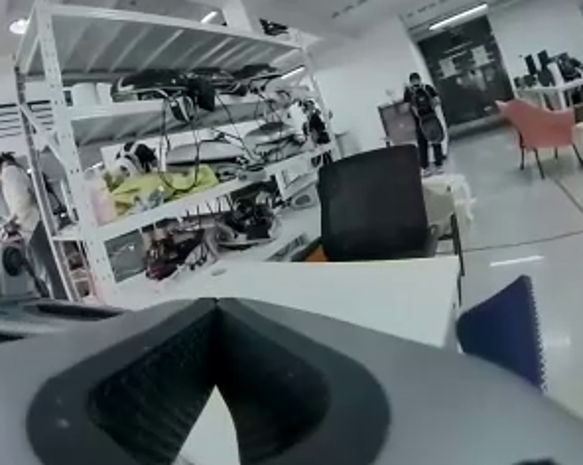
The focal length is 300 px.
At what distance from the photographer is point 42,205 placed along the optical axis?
43.27 inches

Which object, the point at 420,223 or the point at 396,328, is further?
the point at 420,223

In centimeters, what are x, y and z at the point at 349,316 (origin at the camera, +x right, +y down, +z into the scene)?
(12.0, 17.1, 63.5)

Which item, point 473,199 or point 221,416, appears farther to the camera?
point 473,199

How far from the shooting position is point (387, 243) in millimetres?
1299

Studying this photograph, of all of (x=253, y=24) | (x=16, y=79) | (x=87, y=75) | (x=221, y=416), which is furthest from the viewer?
(x=253, y=24)

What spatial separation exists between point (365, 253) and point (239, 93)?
991mm

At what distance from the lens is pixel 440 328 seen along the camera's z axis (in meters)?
0.511

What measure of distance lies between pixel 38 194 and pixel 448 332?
1594 millimetres

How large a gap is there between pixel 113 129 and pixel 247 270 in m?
0.926

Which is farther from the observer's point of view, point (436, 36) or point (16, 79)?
point (436, 36)

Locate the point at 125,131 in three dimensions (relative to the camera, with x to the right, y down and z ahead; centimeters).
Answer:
(-85.4, -50.3, 131.0)

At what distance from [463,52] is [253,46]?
16.148 feet

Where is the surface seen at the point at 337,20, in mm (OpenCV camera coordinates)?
(925, -3342, 4131)

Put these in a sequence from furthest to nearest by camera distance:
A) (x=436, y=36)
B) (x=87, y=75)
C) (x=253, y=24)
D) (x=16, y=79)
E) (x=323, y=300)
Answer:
(x=436, y=36), (x=253, y=24), (x=87, y=75), (x=16, y=79), (x=323, y=300)

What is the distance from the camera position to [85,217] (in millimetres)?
811

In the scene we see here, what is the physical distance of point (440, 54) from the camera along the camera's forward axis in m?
4.867

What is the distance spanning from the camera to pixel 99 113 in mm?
828

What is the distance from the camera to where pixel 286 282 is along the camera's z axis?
0.857 meters

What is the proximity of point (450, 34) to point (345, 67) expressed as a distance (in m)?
2.116

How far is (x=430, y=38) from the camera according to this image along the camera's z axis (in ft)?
15.763

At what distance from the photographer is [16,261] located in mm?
135

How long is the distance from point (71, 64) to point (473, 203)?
3.630 meters
